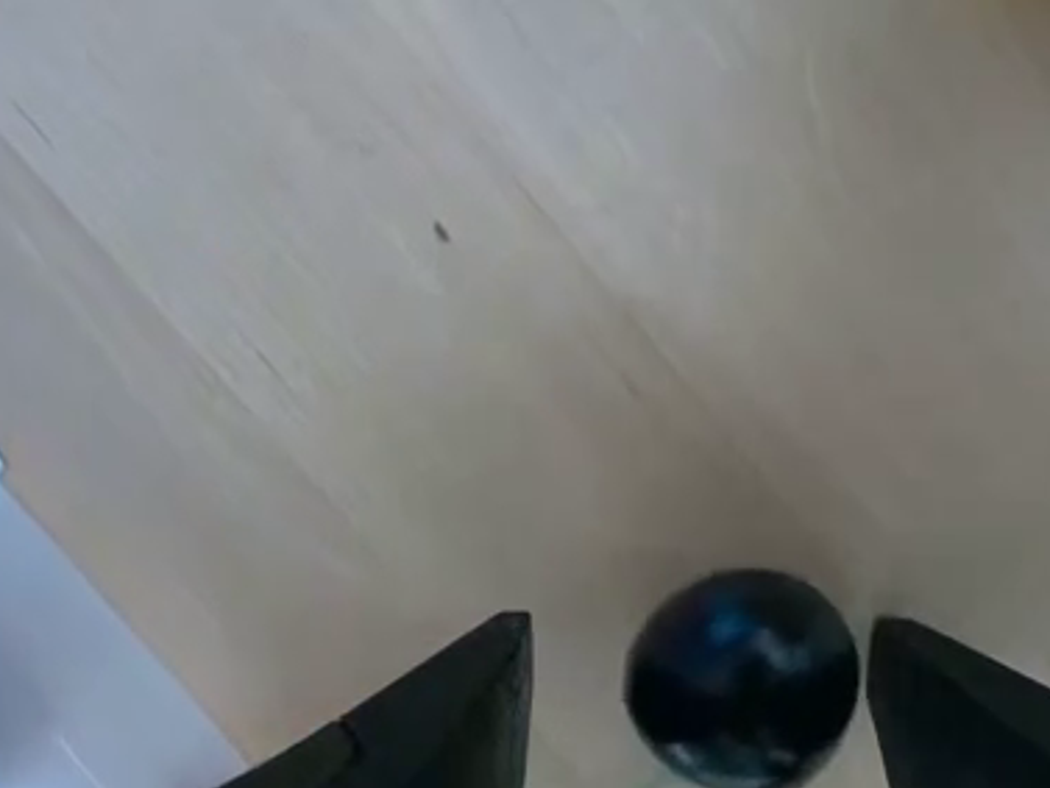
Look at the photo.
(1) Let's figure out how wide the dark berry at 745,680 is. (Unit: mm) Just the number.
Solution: 24
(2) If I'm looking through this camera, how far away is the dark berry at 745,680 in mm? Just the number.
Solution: 89
